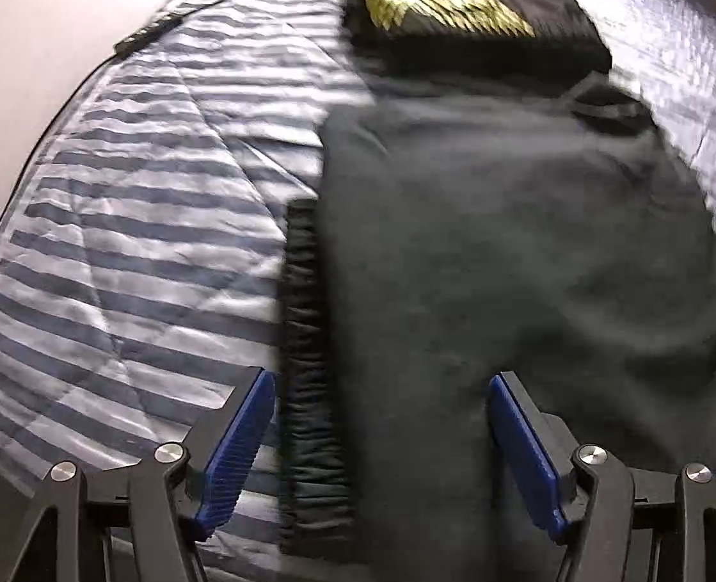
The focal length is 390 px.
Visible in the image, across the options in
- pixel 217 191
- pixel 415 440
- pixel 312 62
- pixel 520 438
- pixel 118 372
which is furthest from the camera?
pixel 312 62

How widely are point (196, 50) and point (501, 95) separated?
9.45 inches

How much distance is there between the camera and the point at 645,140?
0.182 metres

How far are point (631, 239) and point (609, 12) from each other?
43.9cm

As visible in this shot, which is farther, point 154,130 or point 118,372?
point 154,130

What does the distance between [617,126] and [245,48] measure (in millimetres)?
271

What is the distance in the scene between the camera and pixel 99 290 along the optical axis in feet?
0.579

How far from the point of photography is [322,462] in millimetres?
125

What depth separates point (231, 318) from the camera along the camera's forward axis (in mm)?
175

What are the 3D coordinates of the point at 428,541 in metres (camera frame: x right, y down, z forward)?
(0.021, 0.080, 0.106)

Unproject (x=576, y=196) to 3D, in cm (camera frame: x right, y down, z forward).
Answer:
(10.0, -4.2, 15.8)

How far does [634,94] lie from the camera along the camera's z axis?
26.4 cm

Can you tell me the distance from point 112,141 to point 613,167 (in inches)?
12.10

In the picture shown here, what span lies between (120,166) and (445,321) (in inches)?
8.44

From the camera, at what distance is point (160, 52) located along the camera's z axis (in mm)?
256

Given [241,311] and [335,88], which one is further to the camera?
[335,88]

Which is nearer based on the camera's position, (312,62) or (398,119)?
(398,119)

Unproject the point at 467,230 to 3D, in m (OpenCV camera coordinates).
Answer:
(0.041, -0.023, 0.144)

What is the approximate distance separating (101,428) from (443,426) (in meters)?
0.152

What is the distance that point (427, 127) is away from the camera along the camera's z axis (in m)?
0.170

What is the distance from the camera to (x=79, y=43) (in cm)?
22.6

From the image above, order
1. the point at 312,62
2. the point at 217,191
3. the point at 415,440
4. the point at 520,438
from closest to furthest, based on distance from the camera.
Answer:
the point at 520,438 < the point at 415,440 < the point at 217,191 < the point at 312,62

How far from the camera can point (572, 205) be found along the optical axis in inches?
6.13
